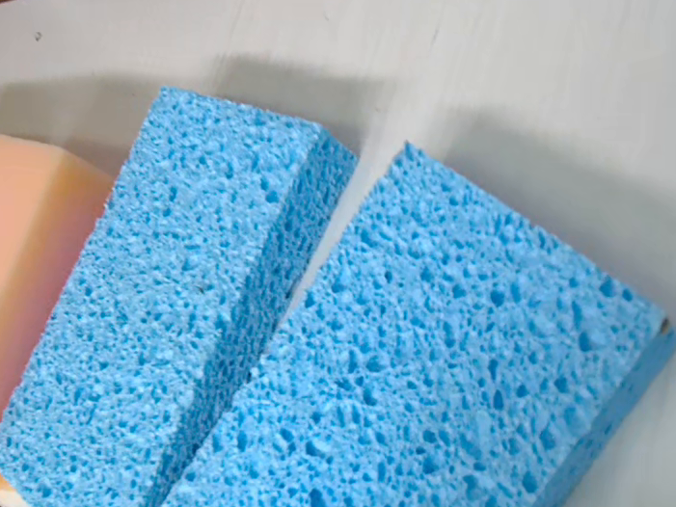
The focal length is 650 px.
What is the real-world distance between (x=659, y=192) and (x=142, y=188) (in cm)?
15.0

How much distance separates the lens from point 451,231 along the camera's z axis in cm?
13.9

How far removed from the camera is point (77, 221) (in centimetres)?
22.8

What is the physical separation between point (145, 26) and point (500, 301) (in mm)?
211

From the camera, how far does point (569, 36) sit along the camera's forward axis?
157 millimetres

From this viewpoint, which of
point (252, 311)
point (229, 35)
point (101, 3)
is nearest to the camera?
point (252, 311)

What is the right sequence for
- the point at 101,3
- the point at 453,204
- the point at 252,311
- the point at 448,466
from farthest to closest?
the point at 101,3 → the point at 252,311 → the point at 453,204 → the point at 448,466

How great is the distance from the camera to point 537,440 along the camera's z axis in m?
0.112

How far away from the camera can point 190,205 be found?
0.198 m

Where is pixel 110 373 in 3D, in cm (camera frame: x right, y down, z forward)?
(-6.1, 3.3, 19.3)

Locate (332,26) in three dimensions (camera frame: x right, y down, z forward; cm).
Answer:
(0.1, -6.3, 21.4)

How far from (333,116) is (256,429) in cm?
9.0

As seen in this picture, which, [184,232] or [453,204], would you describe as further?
[184,232]

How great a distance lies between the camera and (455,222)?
14.0 cm

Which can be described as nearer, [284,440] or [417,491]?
[417,491]

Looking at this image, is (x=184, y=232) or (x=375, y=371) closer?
(x=375, y=371)

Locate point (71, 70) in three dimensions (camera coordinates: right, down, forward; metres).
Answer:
(-0.107, -0.068, 0.313)

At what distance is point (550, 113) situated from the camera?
0.152 metres

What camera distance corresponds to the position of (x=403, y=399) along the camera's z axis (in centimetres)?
13.1

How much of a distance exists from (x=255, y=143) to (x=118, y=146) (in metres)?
0.096

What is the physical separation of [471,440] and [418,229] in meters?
0.046

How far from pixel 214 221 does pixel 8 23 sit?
0.240m

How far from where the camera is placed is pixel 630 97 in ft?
0.460
